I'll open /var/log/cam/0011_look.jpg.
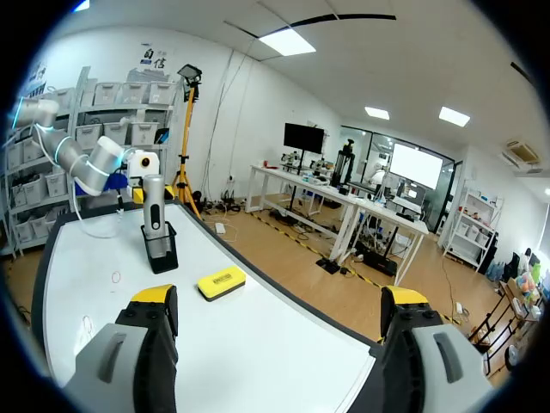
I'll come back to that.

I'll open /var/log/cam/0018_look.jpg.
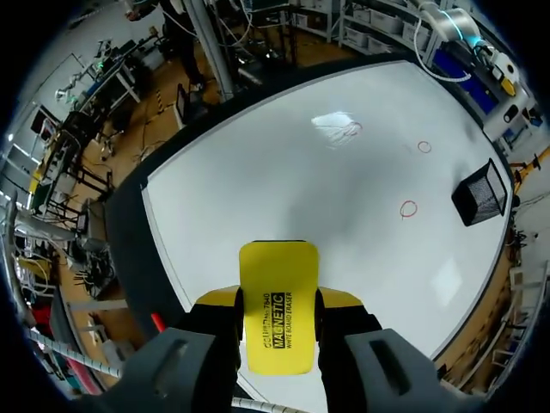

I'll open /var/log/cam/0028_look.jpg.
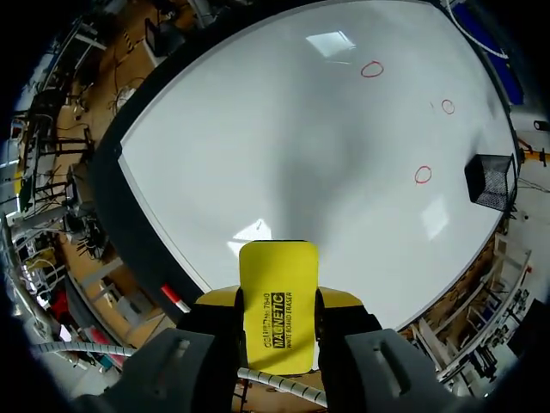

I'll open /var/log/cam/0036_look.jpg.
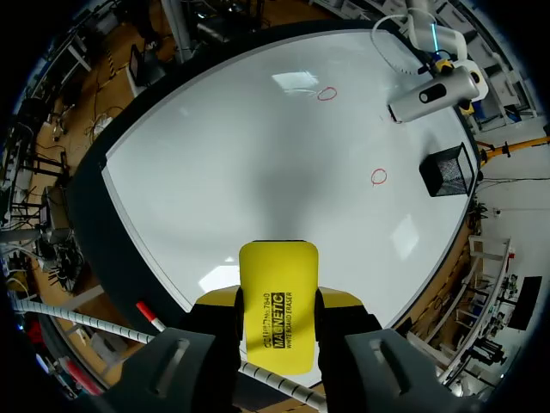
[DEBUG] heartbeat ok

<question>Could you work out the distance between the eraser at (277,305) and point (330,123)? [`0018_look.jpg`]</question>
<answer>287 mm</answer>
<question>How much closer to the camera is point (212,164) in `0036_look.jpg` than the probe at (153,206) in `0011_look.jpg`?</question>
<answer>82 mm</answer>
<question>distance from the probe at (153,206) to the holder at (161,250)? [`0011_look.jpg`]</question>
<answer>103 mm</answer>
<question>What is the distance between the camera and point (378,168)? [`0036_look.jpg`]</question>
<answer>257 mm</answer>
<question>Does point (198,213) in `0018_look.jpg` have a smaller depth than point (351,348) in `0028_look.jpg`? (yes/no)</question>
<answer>no</answer>
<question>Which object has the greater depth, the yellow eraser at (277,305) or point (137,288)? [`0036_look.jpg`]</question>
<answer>point (137,288)</answer>
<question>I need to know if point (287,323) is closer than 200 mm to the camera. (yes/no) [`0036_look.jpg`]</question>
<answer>yes</answer>
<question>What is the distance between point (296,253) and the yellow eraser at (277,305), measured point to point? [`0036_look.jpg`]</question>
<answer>33 mm</answer>
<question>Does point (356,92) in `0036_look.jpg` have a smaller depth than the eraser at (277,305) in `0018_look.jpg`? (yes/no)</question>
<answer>no</answer>
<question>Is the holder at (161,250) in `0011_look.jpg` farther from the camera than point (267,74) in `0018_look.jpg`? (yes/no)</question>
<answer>no</answer>
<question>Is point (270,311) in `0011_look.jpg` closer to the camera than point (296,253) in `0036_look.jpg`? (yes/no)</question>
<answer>no</answer>
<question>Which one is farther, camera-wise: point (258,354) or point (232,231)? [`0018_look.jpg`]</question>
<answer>point (232,231)</answer>
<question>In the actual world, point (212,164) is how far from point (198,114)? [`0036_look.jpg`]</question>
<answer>87 mm</answer>
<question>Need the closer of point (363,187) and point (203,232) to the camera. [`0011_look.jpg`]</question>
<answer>point (203,232)</answer>
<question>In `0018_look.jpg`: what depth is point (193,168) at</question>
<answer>279 mm</answer>
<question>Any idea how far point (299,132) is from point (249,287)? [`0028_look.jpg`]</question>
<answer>166 mm</answer>
